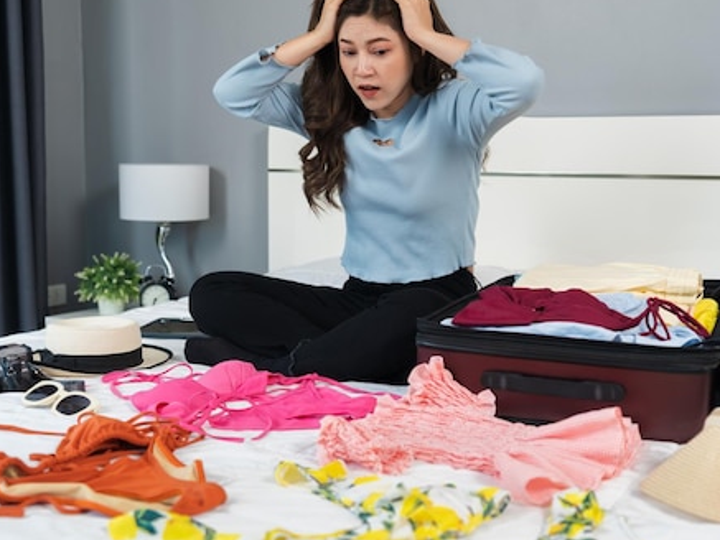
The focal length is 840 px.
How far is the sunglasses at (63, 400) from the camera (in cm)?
128.8
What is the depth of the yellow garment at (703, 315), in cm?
144.7
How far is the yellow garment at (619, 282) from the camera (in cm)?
157.8
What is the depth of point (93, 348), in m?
1.513
